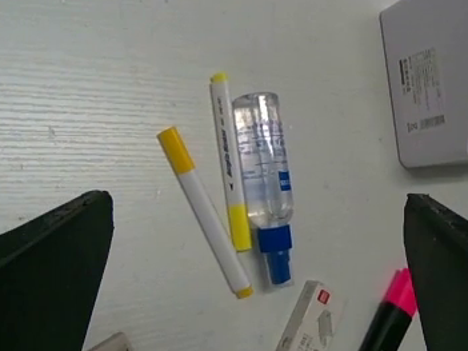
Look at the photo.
Input: What's the approach distance from the fingertips to the white eraser located at 306,340? Reply in plain English.
Output: Close to 41 millimetres.
Input: What's the approach distance from the fingertips to the yellow cap located at 170,139? Reply in plain English.
Output: Close to 137 millimetres.
Input: What's the approach distance from the fingertips to the yellow-capped pen located at 223,112? Reply in plain English.
Output: Close to 164 millimetres.
Input: What's the approach distance from the fingertips to the pink-and-black highlighter located at 398,307? Reply in plain English.
Output: Close to 77 millimetres.
Input: The yellow-capped pen located at 223,112, left or right of the fingertips, and how much? Reply in plain English.
Output: Something like 31 millimetres left.
Input: lateral offset of the yellow cap located at 170,139 from the gripper fingers? Reply in plain English.
Output: From here, 63 millimetres left.
Input: How far across, left or right, is the pink-and-black highlighter located at 398,307 from the jaws? Reply in plain English.
Output: Should be 100 millimetres right.
Input: Before grasping the white eraser located at 306,340, should you move the gripper right?
Output: Yes.
